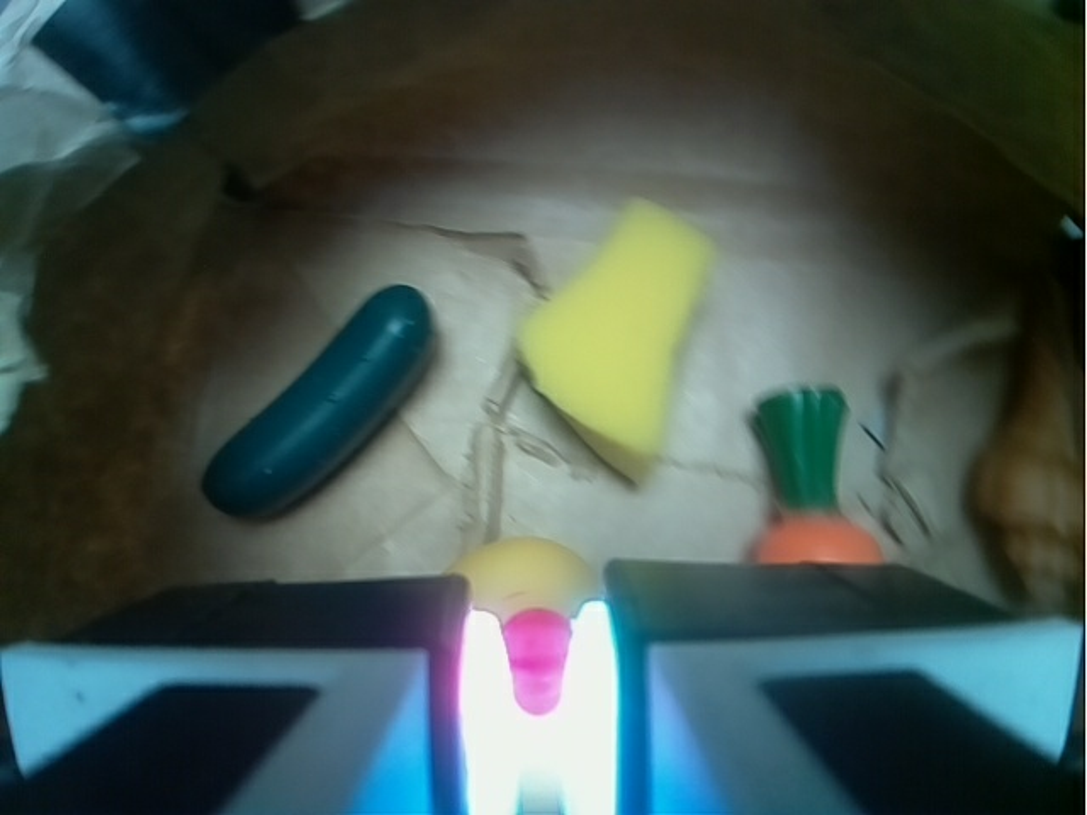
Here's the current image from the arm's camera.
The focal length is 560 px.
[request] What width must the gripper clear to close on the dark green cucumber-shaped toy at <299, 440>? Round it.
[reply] 2 centimeters.
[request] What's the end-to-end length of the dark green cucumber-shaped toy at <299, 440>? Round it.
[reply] 7 centimeters.
